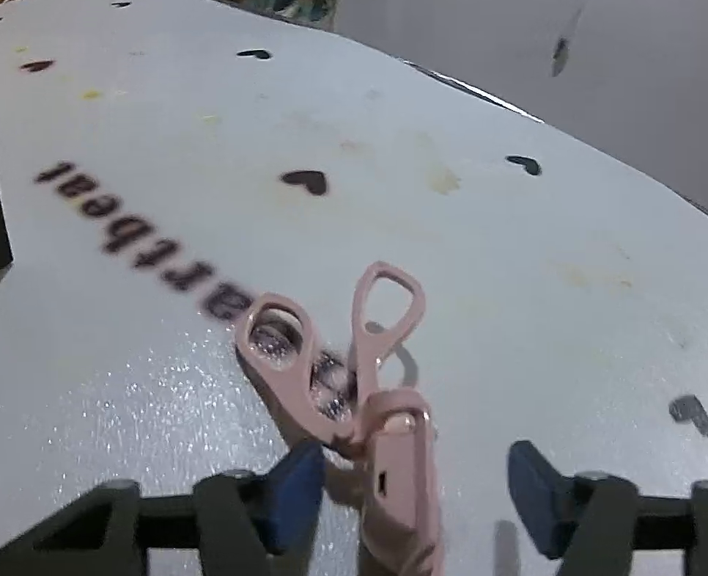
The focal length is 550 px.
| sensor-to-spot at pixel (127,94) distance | 36.1 cm |
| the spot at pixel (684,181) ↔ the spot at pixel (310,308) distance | 102.2 cm |
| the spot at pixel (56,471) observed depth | 14.8 cm |
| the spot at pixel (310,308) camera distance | 22.7 cm |
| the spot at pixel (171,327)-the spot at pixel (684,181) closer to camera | the spot at pixel (171,327) |
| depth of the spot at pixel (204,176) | 29.0 cm |
